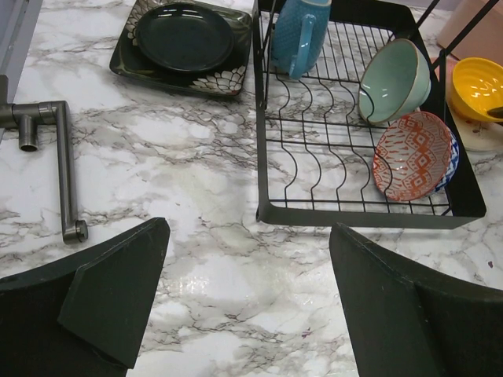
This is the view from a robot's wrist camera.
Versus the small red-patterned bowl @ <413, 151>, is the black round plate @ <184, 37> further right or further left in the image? Left.
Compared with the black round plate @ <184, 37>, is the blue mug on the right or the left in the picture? Right.
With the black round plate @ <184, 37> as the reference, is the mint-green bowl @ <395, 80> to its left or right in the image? Right.
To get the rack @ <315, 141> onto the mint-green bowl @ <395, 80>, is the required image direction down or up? Up.
